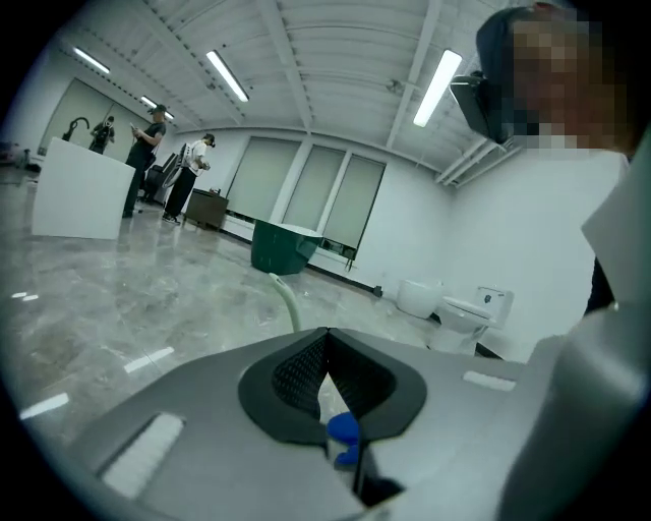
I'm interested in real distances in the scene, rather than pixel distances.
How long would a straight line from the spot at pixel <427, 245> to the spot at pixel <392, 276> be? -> approximately 0.91 m
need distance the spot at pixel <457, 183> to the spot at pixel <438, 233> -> approximately 1.12 m
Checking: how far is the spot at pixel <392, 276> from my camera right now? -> approximately 2.69 m
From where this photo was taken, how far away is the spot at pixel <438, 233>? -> approximately 2.57 m
